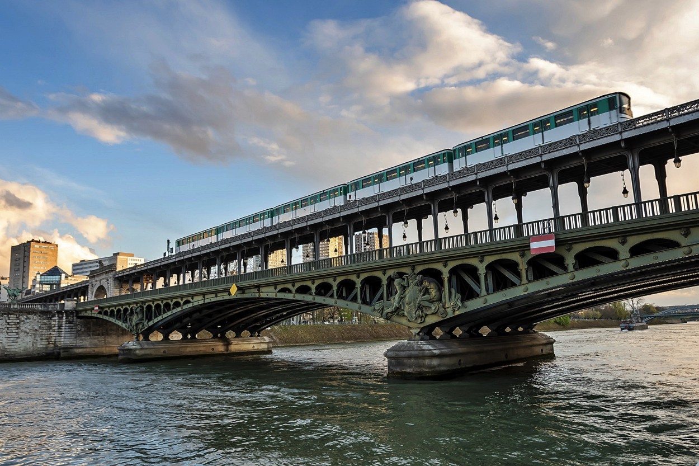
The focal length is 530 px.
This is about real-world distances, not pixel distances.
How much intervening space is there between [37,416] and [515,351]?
34401 mm

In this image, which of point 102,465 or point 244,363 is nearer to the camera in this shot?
point 102,465

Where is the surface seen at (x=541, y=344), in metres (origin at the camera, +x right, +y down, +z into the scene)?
(17.61, 10.28, 48.34)

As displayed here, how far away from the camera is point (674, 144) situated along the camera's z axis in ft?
84.9

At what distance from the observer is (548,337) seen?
50.5 meters

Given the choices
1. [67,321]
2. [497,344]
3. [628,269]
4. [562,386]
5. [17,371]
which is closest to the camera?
[628,269]

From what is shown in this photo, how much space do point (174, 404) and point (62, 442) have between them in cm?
864

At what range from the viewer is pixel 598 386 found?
29.5m

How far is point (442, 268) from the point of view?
3177 centimetres

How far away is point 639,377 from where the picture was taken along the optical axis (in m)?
32.8

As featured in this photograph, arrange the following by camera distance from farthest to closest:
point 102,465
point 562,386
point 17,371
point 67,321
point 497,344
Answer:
point 67,321, point 17,371, point 497,344, point 562,386, point 102,465

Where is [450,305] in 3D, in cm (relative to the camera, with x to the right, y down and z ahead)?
(605, 433, 3133)

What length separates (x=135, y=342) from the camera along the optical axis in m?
61.6

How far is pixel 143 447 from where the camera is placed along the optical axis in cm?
1747

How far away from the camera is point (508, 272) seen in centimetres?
2936

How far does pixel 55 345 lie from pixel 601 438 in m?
74.1

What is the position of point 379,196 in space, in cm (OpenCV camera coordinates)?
(224, -268, 3872)

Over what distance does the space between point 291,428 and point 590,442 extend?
10.4 metres

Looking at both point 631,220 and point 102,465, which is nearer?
point 102,465

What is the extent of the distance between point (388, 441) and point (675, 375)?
82.2 feet

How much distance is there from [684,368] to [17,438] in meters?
39.5

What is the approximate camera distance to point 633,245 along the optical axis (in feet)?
81.0
